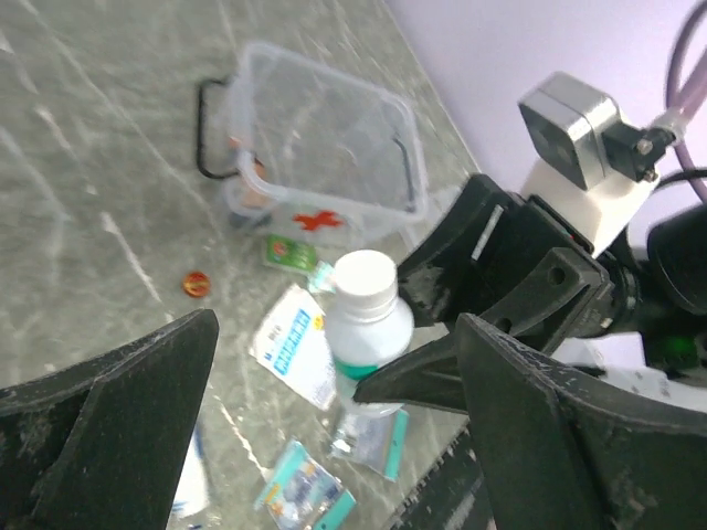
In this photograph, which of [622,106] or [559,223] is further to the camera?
[622,106]

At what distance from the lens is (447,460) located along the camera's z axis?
1.794 feet

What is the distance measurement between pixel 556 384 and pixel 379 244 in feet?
1.671

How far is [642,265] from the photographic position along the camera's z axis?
24.7 cm

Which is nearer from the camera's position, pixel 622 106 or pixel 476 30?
pixel 622 106

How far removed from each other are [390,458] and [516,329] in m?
0.363

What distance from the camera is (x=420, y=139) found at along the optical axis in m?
0.716

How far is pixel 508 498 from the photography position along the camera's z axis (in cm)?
10.3

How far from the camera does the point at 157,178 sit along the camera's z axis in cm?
44.6

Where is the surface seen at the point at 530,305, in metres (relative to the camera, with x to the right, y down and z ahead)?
(0.079, 0.017, 0.192)

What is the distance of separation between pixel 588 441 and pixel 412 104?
733 mm

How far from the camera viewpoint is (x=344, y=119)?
1.807ft

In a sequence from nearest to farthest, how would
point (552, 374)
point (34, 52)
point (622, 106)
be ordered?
point (552, 374)
point (34, 52)
point (622, 106)

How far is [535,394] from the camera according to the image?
0.292ft

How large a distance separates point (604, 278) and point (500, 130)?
0.682 m

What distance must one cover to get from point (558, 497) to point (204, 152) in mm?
487

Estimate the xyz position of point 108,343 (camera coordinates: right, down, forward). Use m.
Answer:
(-0.215, 0.067, 0.378)

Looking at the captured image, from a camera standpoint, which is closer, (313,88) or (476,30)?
(313,88)

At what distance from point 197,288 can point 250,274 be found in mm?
63

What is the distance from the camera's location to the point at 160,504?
0.357 feet

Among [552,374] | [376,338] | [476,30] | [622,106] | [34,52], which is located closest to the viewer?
[552,374]

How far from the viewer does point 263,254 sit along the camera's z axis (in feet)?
1.605

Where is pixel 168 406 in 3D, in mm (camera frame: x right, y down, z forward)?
(-48, 36, 113)
